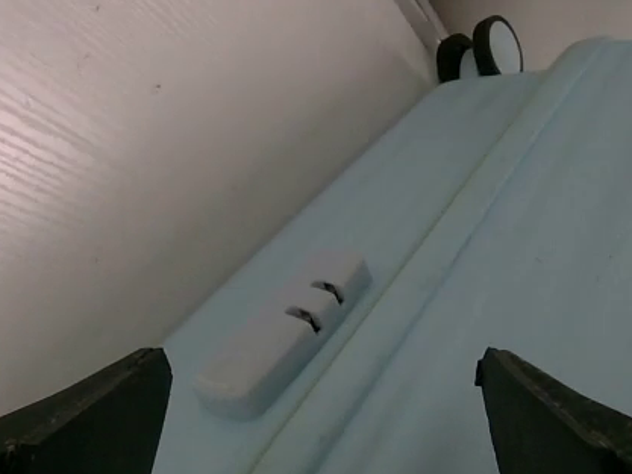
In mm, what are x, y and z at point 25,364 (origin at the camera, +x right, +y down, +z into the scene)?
(-115, 50, 235)

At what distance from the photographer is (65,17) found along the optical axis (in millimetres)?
241

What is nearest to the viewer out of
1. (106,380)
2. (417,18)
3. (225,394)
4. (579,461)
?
(579,461)

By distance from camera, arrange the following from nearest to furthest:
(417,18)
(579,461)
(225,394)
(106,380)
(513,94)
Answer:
(579,461), (106,380), (225,394), (513,94), (417,18)

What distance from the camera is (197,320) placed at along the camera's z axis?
0.936 ft

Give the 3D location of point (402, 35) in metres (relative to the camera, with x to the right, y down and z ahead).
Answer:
(0.061, -0.141, 0.429)

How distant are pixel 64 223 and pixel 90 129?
4.0cm

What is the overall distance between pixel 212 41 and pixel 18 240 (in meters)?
0.132

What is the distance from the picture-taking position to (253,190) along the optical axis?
0.323 meters

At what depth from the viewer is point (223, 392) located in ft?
0.660

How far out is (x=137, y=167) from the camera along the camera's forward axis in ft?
0.882

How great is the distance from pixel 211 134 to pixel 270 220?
0.198ft

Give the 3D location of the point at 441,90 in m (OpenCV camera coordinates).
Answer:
(0.085, -0.099, 0.408)

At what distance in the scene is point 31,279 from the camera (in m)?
0.235

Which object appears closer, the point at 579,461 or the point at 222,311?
the point at 579,461

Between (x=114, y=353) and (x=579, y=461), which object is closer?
(x=579, y=461)

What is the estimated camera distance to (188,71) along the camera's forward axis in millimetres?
288

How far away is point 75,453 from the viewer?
0.322ft

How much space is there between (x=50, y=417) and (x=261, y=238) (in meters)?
0.236

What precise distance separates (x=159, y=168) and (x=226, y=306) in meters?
0.070

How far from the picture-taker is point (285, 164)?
34.3 centimetres

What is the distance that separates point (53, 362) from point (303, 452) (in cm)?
12.6

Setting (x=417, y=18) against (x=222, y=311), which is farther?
(x=417, y=18)
